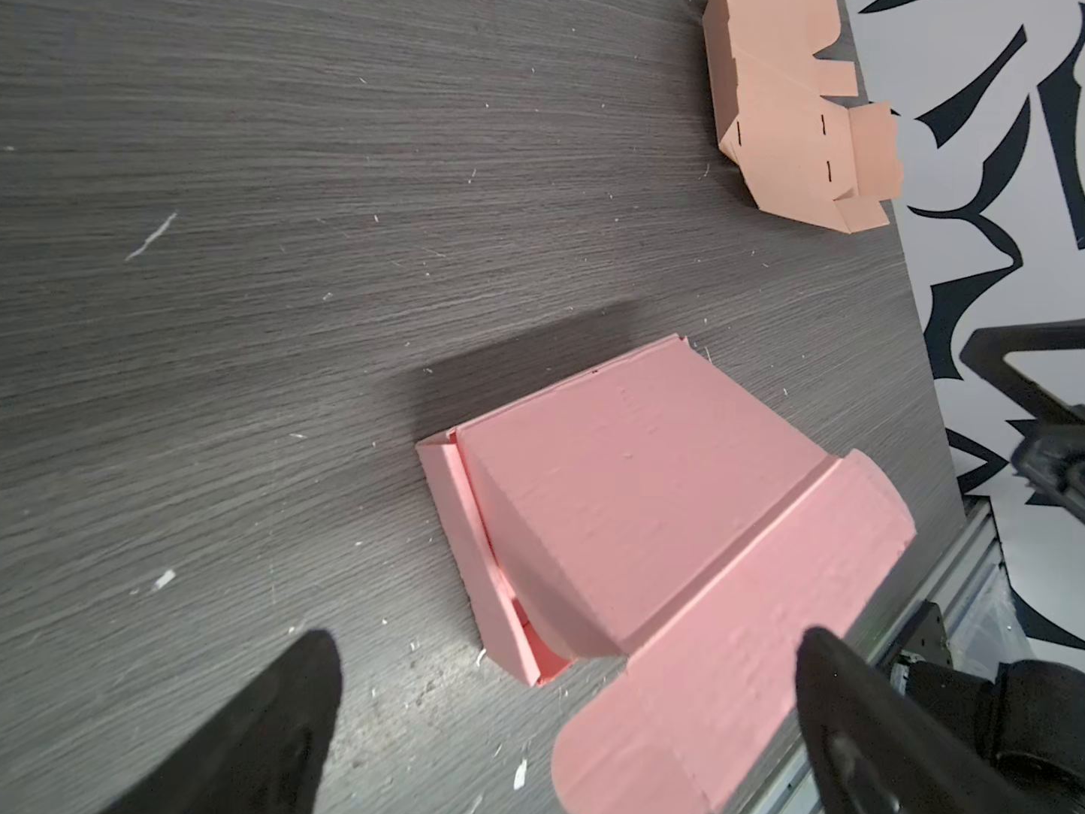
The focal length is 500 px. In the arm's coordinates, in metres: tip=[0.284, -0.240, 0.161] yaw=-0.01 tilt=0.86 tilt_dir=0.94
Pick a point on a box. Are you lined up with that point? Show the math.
Box: at (634, 505)
Where the gripper would land, going straight down: (359, 565)
Gap right in the image ≈ 0.077 m
Gap up in the image ≈ 0.024 m
Image right, in the arm's axes = (cos(yaw), sin(yaw)) = (cos(-0.01), sin(-0.01)) = (1.000, -0.010)
Image up, in the arm's axes = (-sin(yaw), cos(yaw)) = (0.010, 1.000)
Move = gap right * image right + gap up * image up = 0.077 * (1.000, -0.010) + 0.024 * (0.010, 1.000) = (0.077, 0.023) m
Target = tip + move = (0.284, -0.240) + (0.077, 0.023) = (0.361, -0.217) m
Length of the move = sqrt(0.077^2 + 0.023^2) = 0.080 m
Lined up (within 0.02 m)? 0.080 >= 0.02, so no
